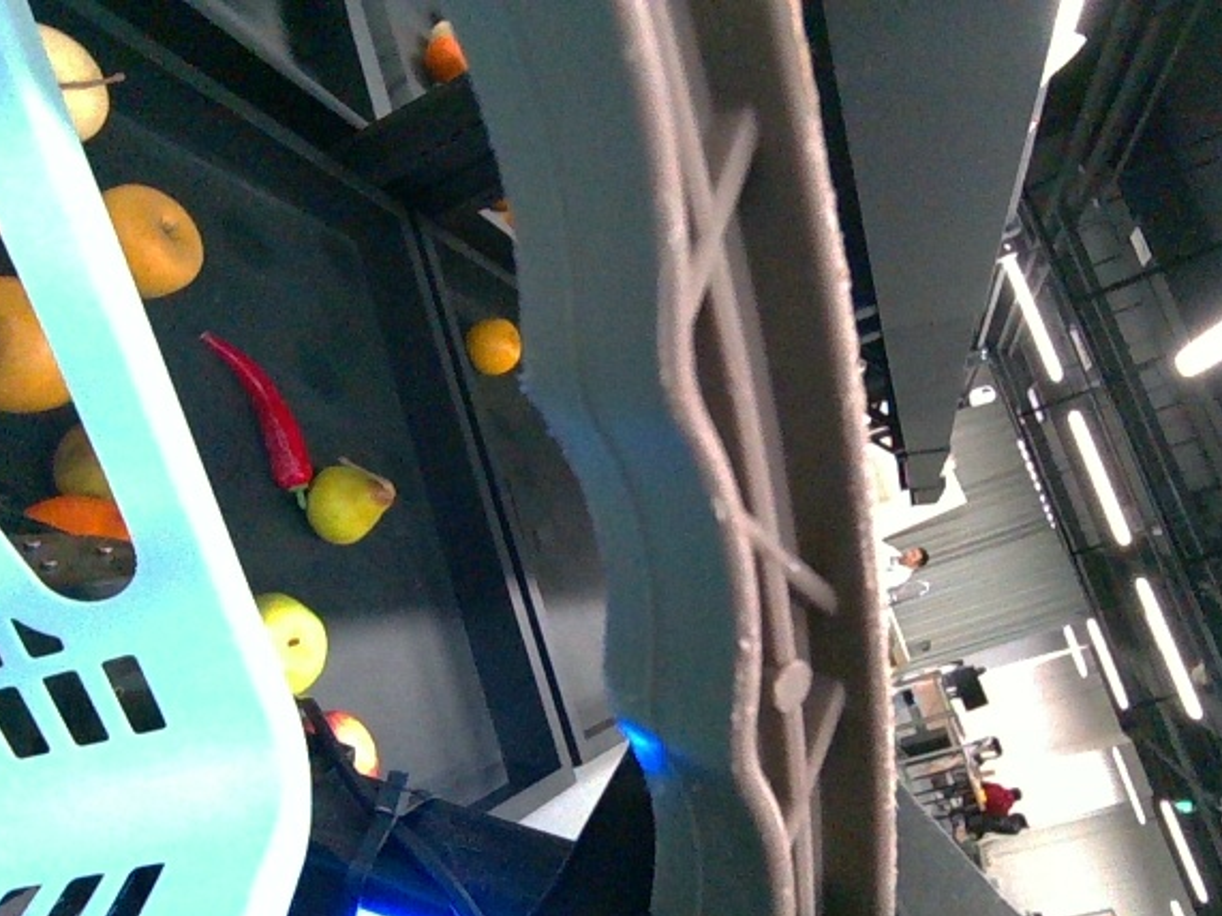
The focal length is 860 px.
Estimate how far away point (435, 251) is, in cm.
108.1
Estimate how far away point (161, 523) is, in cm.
20.5
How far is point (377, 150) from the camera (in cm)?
95.6
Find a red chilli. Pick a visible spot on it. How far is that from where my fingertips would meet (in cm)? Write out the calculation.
Where the fingertips would meet: pixel (730, 702), depth ≈ 10.2 cm
Red chilli: pixel (260, 405), depth ≈ 73.5 cm
Forward = object depth − fingertip depth = 73.5 − 10.2 = 63.3 cm
Right of the fingertips ≈ -35.1 cm
Down from the fingertips ≈ -12.2 cm
Distance = √(forward² + right² + down²) = √(63.3² + (-35.1)² + (-12.2)²) = 73.4 cm
